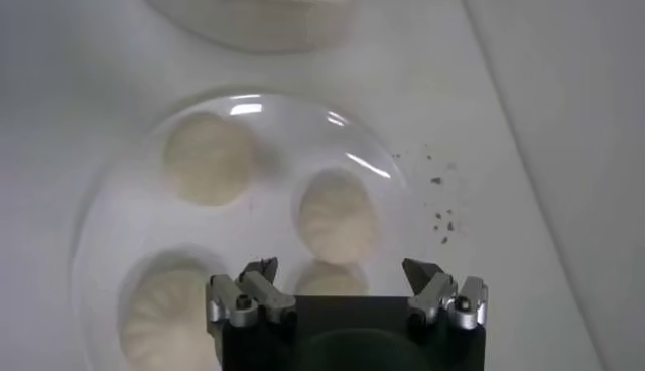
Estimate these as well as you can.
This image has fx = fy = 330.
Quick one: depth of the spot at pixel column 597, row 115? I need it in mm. roughly 354 millimeters
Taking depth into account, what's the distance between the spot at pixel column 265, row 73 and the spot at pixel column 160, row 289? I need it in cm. roughly 23.3 centimeters
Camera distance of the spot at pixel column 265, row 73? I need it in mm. roughly 351 millimeters
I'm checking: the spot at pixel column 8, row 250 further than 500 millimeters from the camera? no
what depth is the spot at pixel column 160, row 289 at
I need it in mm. roughly 276 millimeters
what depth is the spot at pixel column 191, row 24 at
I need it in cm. roughly 34.0 centimeters
